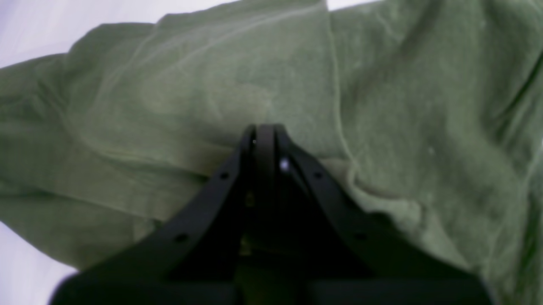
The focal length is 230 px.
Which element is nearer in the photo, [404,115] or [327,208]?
[327,208]

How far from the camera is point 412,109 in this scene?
122 millimetres

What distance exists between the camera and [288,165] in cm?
9.5

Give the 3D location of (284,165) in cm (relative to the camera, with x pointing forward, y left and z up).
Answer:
(9.5, -0.5, -0.5)

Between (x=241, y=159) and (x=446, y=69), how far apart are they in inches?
4.61

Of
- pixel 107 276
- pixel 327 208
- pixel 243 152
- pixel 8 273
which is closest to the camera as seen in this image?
pixel 107 276

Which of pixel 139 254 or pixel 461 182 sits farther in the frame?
pixel 461 182

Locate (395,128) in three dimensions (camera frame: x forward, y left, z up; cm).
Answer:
(12.3, -6.5, 1.3)

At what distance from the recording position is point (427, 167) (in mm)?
117

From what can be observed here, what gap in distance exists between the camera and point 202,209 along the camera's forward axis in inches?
2.72

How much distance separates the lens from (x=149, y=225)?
0.424 feet

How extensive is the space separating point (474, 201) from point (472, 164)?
0.68 inches

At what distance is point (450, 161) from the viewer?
11.4 centimetres

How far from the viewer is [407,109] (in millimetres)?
122

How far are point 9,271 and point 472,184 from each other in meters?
0.288

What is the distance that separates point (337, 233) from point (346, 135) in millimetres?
75

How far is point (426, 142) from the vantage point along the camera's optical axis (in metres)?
0.118

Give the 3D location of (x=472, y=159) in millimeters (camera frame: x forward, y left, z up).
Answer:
(111, -96, -3)

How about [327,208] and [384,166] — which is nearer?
[327,208]

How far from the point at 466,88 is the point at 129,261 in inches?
6.31

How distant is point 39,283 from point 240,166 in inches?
6.91

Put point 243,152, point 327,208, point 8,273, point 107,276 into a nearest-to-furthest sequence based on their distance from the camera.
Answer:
1. point 107,276
2. point 327,208
3. point 243,152
4. point 8,273

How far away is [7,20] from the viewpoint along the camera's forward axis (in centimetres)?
21.4
